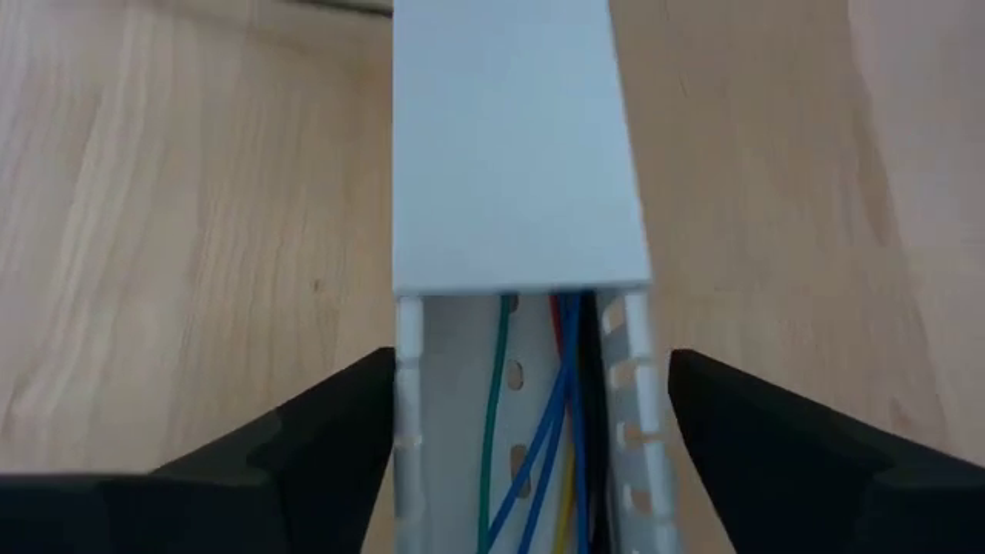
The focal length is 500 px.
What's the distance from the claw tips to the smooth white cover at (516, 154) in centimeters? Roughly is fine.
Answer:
5
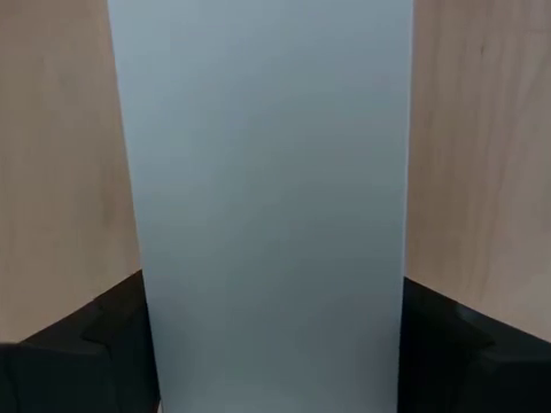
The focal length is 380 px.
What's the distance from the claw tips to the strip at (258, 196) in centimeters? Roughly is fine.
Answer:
5
